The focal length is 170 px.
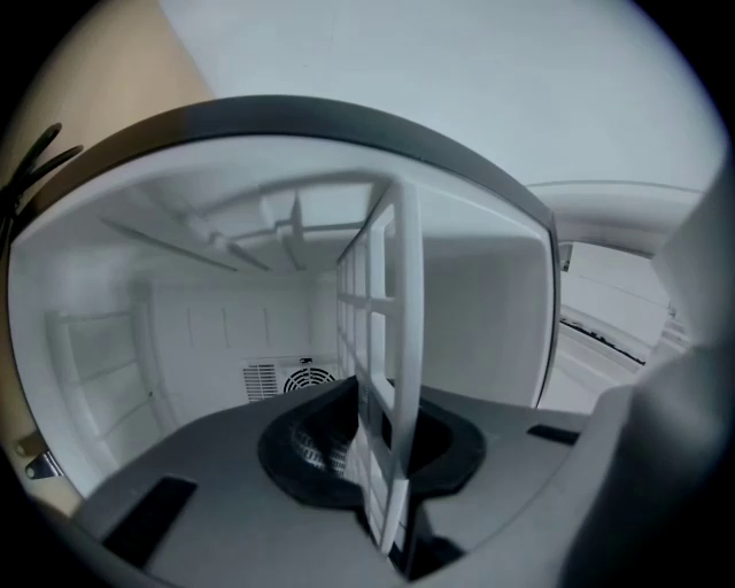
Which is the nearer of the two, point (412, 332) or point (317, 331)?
point (412, 332)

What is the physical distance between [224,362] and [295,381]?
0.12m

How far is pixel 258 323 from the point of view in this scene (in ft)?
0.80

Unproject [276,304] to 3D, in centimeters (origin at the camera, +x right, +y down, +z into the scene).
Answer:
(-13.8, 1.6, 24.2)

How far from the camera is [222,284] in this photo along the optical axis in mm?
200

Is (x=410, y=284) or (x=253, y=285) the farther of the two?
(x=253, y=285)

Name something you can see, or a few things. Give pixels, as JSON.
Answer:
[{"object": "shelf", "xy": [384, 345]}]

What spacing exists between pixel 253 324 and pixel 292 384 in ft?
0.39

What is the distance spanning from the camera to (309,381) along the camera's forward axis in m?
0.27

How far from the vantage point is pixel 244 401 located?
8.33 inches

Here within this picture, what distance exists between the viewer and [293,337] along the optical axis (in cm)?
26.1

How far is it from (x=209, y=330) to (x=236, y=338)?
0.04 m

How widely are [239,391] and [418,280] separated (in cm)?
31.7

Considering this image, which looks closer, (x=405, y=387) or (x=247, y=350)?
(x=405, y=387)

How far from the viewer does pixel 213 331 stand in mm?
204

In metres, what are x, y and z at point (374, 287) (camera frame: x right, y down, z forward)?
(0.003, -0.003, 0.084)

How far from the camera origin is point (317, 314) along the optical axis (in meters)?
0.26

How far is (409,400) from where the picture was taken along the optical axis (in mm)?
59
